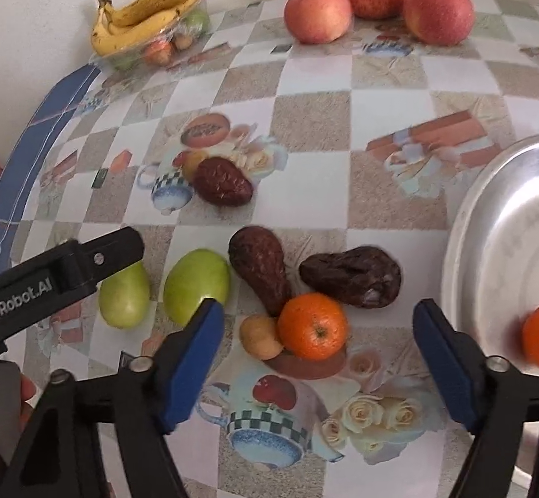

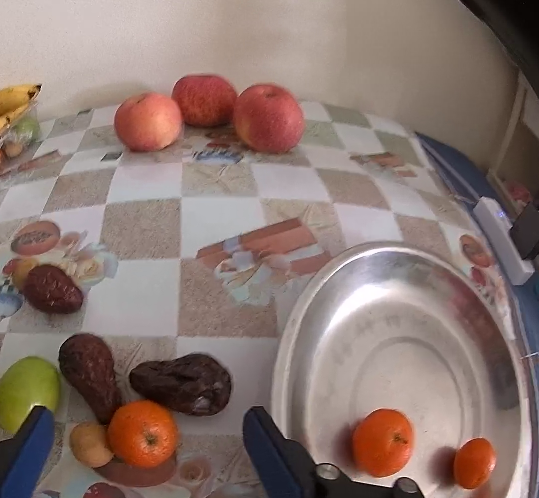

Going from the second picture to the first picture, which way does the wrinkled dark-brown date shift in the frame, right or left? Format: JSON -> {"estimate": "right"}
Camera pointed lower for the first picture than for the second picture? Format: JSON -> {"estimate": "yes"}
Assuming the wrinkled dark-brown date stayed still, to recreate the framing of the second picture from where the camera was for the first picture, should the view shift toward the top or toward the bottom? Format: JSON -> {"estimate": "toward the top"}
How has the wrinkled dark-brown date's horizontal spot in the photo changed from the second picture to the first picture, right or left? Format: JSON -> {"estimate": "right"}
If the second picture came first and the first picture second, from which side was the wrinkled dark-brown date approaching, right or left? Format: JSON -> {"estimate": "left"}
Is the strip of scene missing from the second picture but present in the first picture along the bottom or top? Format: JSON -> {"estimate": "bottom"}
